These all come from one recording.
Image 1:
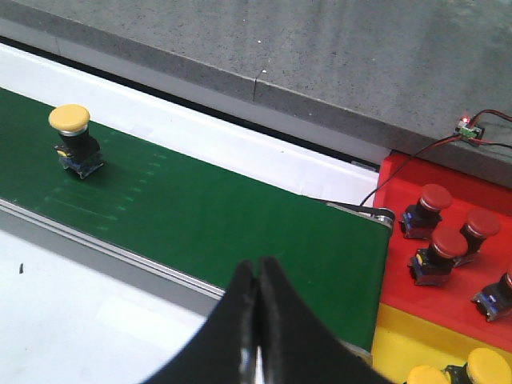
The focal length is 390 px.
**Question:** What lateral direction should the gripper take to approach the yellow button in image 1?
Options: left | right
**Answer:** left

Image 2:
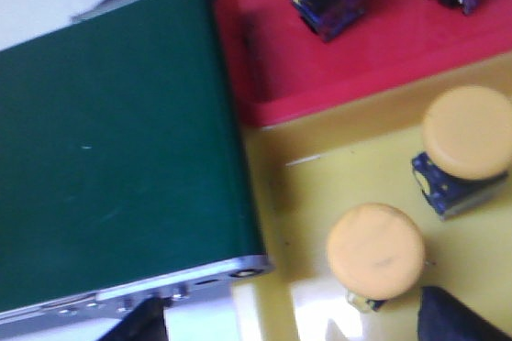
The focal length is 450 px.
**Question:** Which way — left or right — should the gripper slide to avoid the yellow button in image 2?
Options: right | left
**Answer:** left

